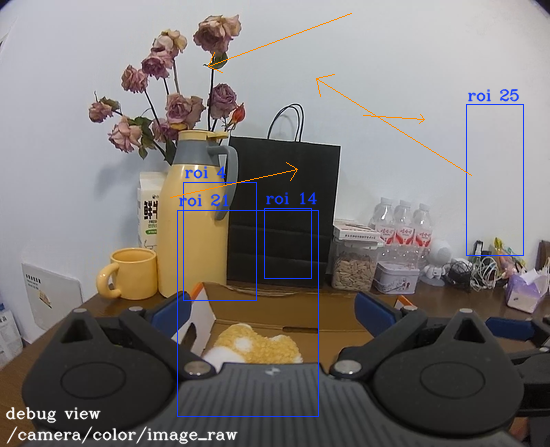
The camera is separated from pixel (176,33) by 391 millimetres.
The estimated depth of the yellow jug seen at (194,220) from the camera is 420 millimetres.
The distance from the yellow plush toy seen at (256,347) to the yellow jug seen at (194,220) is 245 millimetres.
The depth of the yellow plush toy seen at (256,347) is 259 millimetres.
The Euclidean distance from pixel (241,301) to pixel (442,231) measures 653 millimetres.
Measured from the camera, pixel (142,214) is 492 millimetres away.
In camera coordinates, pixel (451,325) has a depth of 72 millimetres.
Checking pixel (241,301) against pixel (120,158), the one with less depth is pixel (241,301).
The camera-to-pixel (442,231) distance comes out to 674 millimetres.
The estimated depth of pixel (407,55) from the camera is 574 millimetres.
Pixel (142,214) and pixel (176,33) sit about 398 millimetres from each other.
